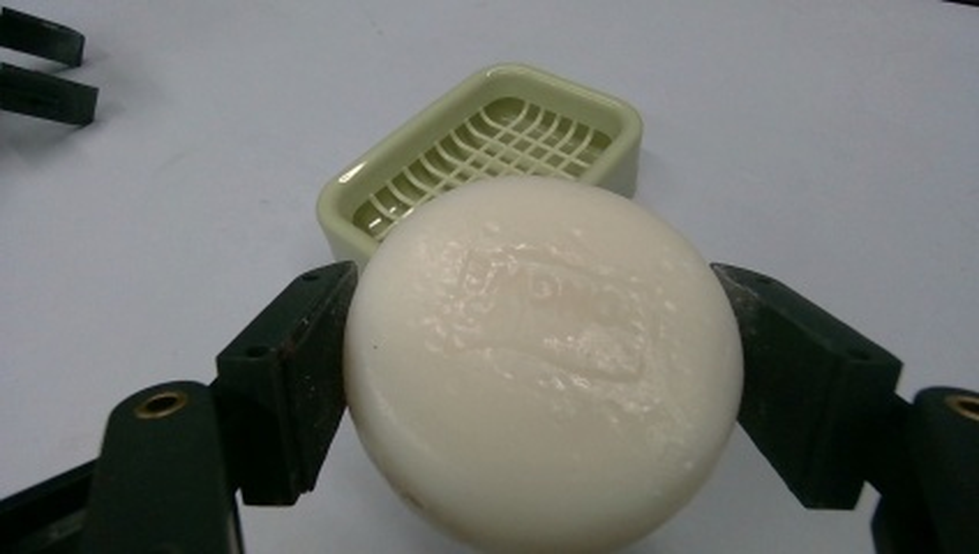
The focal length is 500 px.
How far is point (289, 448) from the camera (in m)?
0.070
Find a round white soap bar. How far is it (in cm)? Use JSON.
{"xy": [541, 368], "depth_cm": 7.3}
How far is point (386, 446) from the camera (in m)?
0.073
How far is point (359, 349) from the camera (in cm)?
7.9
